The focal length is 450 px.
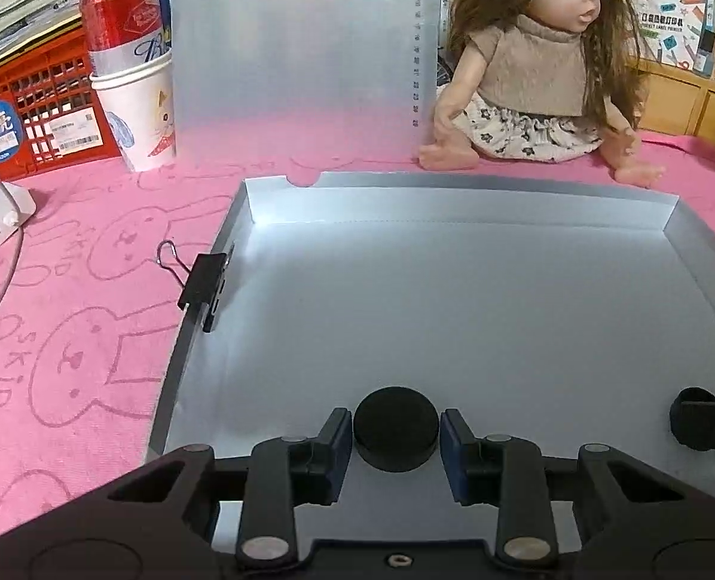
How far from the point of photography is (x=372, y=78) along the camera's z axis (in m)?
0.332

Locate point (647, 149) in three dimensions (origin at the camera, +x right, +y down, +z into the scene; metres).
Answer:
(0.308, -0.158, 0.390)

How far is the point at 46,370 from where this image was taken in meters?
0.204

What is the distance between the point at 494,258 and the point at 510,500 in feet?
0.630

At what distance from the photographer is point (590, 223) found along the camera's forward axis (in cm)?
26.9

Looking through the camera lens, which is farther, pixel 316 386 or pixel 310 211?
pixel 310 211

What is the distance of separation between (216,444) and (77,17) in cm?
38.0

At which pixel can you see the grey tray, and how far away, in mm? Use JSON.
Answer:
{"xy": [460, 304], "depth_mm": 223}

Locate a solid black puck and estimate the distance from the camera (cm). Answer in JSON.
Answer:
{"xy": [395, 427], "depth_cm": 16.3}

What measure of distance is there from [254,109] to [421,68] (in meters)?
0.140

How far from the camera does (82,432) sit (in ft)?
0.580

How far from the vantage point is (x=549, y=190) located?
0.858ft

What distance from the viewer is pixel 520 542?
5.7 cm

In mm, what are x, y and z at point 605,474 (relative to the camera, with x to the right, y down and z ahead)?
(49, 37, 73)

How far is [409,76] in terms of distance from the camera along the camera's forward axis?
32.9 centimetres

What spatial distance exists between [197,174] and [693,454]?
38.8 centimetres

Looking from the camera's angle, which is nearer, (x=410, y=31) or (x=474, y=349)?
(x=474, y=349)

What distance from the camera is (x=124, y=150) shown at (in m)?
0.350

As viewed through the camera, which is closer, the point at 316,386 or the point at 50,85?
the point at 316,386
